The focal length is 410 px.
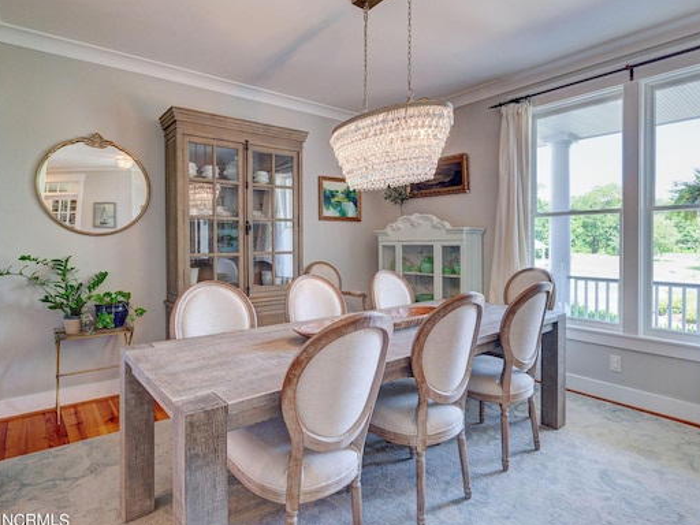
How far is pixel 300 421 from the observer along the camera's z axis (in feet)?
4.37

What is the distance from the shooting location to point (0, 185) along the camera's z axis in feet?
9.61

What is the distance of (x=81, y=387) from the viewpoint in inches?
128

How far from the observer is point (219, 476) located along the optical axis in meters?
1.25

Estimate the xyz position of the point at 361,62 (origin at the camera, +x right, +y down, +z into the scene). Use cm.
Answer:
(10, -156, 318)

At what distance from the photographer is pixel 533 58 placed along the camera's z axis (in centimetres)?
306

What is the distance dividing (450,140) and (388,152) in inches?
88.9

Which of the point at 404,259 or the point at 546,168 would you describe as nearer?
the point at 546,168

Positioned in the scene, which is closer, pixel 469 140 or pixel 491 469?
pixel 491 469

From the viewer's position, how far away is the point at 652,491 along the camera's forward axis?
1.87 m

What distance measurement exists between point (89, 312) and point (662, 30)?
14.3 feet

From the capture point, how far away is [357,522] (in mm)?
1551

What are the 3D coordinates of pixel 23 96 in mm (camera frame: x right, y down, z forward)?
(-2195, -1130, 2973)

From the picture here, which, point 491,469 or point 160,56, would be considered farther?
point 160,56

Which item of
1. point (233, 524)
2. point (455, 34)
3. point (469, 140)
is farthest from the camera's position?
point (469, 140)

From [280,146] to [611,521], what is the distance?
3400 mm

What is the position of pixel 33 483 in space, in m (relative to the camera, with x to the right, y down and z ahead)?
(-1.54, 1.08, 2.19)

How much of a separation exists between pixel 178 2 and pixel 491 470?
3.13m

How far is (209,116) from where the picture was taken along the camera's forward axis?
10.7 ft

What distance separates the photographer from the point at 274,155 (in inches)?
146

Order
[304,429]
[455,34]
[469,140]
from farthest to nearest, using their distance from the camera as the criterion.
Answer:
[469,140] > [455,34] > [304,429]

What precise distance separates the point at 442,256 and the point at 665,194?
181cm

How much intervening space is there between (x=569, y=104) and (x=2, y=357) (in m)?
4.56
